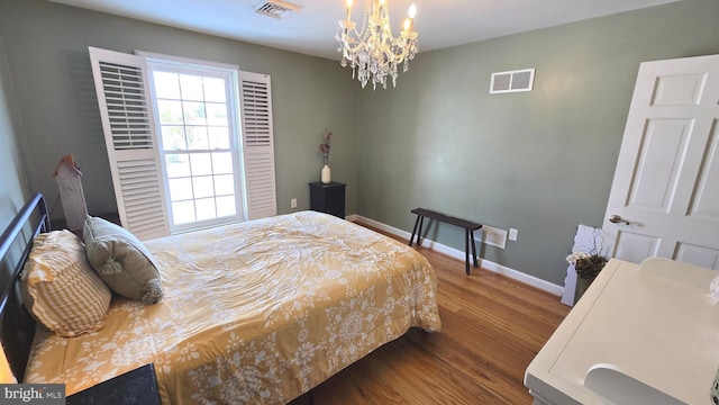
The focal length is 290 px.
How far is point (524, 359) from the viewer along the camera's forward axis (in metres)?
1.93

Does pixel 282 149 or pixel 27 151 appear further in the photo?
pixel 282 149

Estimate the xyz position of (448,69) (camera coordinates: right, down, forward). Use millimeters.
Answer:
(978, -1458, 3178)

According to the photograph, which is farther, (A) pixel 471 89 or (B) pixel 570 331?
(A) pixel 471 89

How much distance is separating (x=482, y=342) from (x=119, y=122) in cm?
343

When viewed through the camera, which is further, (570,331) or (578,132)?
(578,132)

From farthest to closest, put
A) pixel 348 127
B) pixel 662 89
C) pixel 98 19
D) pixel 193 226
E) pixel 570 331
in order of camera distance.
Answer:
pixel 348 127
pixel 193 226
pixel 98 19
pixel 662 89
pixel 570 331

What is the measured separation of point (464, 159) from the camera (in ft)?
10.5

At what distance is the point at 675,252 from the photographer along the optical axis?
1985mm

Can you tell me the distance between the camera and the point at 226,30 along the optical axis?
282 centimetres

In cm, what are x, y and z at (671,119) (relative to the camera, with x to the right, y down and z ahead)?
(207, -55, 192)

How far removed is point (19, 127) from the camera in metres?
2.16

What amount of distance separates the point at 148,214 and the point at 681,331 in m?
3.57

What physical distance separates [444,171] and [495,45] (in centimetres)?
134

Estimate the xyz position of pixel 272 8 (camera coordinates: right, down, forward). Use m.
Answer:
(-0.67, -1.49, 2.23)

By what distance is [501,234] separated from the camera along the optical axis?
3.01 m

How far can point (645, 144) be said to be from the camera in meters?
2.04

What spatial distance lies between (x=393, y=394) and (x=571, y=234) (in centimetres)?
206

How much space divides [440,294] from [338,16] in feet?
8.36

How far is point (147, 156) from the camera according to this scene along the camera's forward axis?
2.68 m

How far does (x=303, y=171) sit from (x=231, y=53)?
1.58 meters

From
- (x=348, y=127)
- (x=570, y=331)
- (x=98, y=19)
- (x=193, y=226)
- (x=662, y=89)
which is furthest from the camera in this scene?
(x=348, y=127)

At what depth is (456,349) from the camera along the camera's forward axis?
78.7 inches
